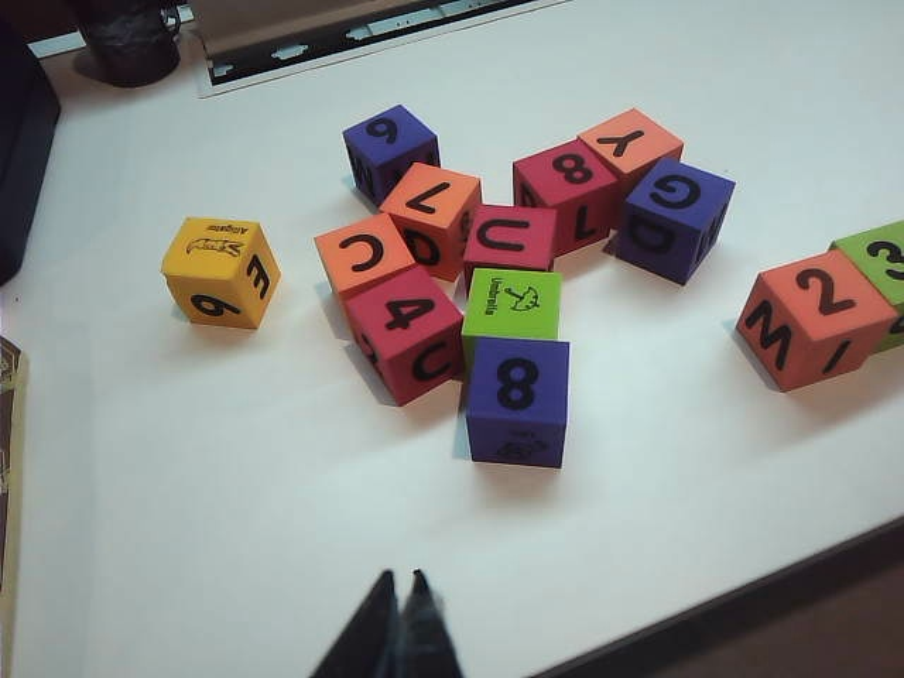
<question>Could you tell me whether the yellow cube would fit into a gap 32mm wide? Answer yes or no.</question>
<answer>No</answer>
